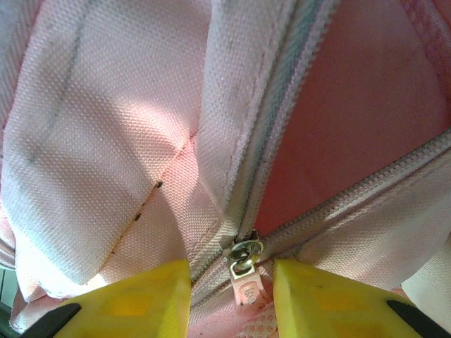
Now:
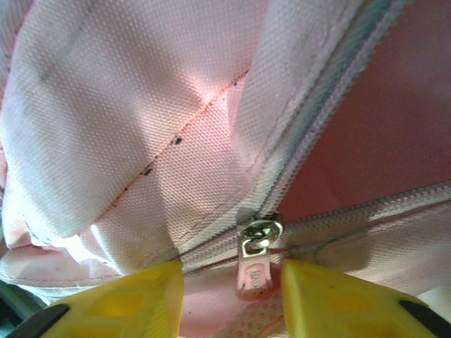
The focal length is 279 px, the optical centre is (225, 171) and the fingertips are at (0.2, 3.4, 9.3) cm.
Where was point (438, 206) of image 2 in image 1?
[394, 188]
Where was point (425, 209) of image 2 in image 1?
[383, 193]
